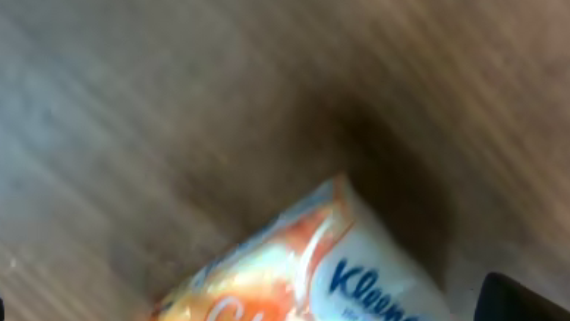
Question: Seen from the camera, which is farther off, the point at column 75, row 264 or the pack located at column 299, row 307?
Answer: the point at column 75, row 264

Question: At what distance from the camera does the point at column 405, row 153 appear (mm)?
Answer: 131 mm

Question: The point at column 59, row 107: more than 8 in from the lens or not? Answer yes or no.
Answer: no

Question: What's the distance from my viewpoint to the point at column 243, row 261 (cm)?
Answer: 11.7 cm

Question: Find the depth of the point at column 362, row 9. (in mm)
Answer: 118 mm

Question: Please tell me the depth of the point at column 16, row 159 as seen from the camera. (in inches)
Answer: 5.1 in

